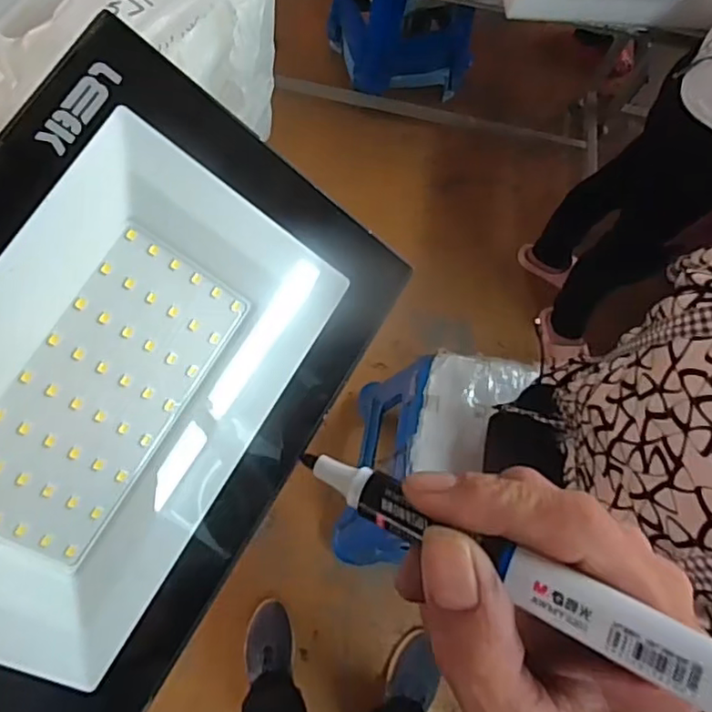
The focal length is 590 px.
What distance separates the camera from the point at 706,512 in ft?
1.87

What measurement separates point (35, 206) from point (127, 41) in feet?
0.17

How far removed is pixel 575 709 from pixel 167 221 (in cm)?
18.1

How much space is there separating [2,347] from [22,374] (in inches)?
0.43

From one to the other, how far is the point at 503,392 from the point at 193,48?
71.8cm

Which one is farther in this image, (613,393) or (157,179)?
(613,393)

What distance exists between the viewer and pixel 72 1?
22.29 inches

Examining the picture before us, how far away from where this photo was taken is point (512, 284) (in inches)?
69.37

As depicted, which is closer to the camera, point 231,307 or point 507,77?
point 231,307

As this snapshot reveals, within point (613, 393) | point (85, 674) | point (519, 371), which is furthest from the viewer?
point (519, 371)

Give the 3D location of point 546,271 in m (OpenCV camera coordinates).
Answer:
(0.544, -0.256, 1.707)

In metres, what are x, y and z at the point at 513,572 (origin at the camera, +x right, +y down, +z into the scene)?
(0.041, 0.055, 0.170)

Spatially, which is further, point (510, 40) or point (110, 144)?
point (510, 40)

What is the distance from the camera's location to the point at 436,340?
156.1 centimetres

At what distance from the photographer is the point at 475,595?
0.17 m

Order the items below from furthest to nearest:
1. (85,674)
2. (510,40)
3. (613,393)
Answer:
(510,40) > (613,393) > (85,674)

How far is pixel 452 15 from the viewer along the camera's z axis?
1.73 meters

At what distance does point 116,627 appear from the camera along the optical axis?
191 millimetres

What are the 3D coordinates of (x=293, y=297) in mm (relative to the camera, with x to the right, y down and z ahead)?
(-22, -21, 198)

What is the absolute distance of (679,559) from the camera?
62.1 cm

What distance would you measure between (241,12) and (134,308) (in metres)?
0.68

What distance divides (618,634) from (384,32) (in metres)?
1.82

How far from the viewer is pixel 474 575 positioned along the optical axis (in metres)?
0.17
